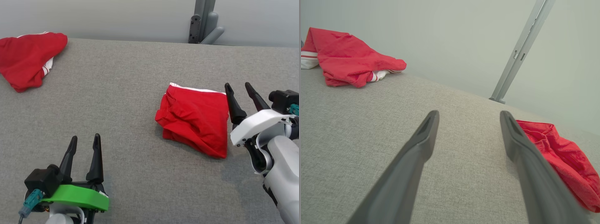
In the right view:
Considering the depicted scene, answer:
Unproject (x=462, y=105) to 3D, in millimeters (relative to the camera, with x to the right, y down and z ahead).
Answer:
(31, -17, 381)

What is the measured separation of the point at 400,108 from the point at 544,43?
2.309 ft

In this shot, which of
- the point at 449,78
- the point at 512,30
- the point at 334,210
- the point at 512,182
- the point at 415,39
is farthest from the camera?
the point at 449,78

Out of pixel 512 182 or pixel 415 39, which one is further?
pixel 415 39

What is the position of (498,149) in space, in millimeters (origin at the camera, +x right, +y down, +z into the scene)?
(92, 71, 283)

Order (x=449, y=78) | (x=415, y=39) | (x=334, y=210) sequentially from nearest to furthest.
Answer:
(x=334, y=210)
(x=415, y=39)
(x=449, y=78)

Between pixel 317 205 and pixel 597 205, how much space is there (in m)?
0.359

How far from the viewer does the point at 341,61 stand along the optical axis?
325 millimetres

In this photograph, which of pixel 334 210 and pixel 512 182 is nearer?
pixel 334 210

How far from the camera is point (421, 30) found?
26.29 inches

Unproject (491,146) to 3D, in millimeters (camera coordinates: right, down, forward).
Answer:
(77, 65, 285)

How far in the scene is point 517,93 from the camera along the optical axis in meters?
0.798

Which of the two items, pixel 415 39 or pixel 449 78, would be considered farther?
pixel 449 78

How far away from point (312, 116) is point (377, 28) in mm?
589

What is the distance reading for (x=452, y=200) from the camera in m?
0.197

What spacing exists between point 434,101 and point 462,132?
0.109 m

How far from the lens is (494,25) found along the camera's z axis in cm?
62.7

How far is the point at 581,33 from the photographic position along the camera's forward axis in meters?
0.602

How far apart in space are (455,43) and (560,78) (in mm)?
563

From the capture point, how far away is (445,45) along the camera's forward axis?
2.273ft

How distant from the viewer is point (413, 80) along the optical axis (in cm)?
44.0

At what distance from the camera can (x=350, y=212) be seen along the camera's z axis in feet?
0.542

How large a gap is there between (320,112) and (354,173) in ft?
0.432
